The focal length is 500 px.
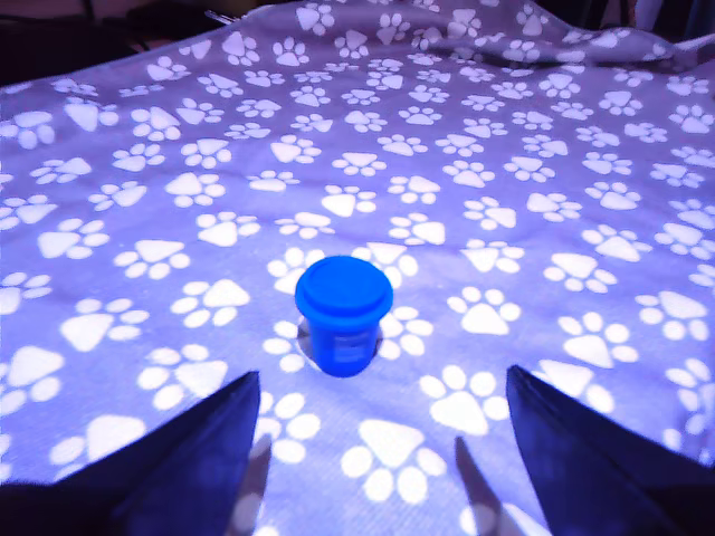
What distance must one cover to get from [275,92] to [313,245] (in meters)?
0.205

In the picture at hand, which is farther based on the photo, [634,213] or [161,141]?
[161,141]

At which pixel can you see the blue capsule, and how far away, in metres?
(343, 315), 0.176 metres

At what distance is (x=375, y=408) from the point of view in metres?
0.191

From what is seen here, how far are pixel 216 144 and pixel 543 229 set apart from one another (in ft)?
0.701

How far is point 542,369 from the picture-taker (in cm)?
21.0

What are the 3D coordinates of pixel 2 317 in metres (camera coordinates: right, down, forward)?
(-0.151, 0.019, 0.213)

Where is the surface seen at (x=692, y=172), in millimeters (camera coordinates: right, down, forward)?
(226, -69, 346)

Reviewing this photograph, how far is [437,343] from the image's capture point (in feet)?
0.713

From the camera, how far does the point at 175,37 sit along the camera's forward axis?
0.501 meters

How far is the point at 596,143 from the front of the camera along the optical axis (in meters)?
0.371

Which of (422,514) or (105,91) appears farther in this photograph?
(105,91)

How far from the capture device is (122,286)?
233mm

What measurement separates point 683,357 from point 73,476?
230mm

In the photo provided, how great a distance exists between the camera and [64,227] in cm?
26.3

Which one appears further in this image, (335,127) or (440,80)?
(440,80)

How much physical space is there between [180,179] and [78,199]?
0.055 m

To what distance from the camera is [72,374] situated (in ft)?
0.640
